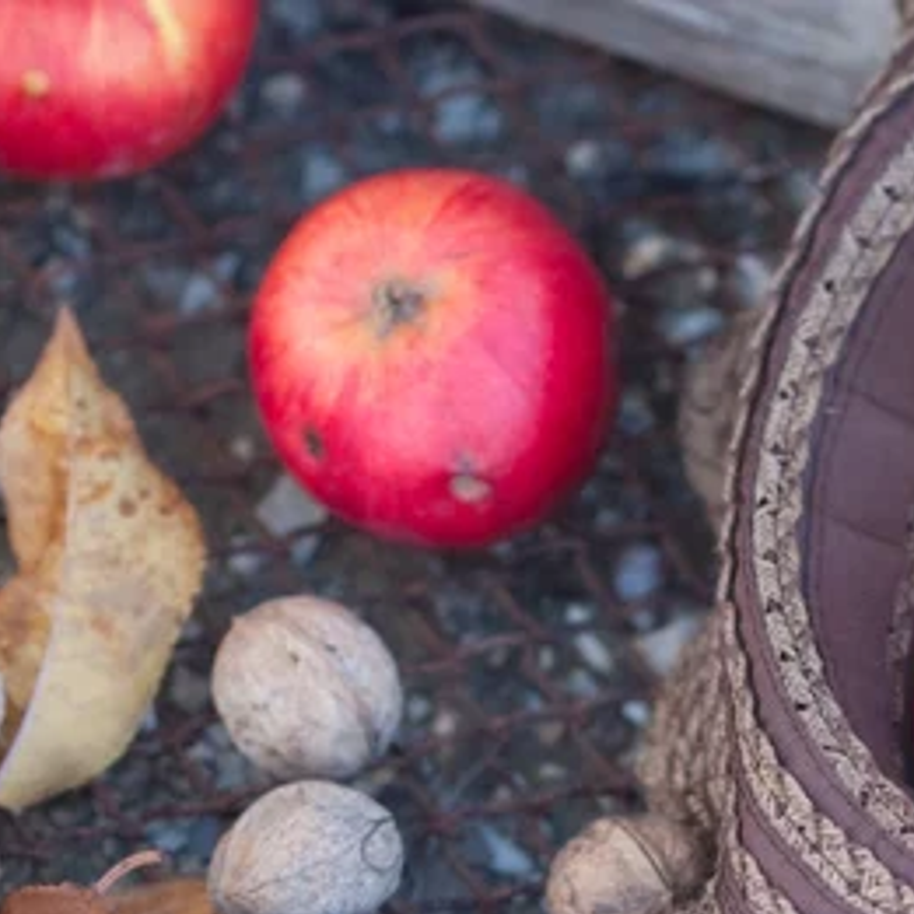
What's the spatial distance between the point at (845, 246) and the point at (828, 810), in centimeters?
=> 10.5
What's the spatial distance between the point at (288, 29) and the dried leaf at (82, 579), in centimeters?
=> 15.9
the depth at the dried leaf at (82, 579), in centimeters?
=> 69.3
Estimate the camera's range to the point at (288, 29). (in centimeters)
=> 79.3
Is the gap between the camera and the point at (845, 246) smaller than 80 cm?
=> yes
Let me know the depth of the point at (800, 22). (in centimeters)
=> 75.6
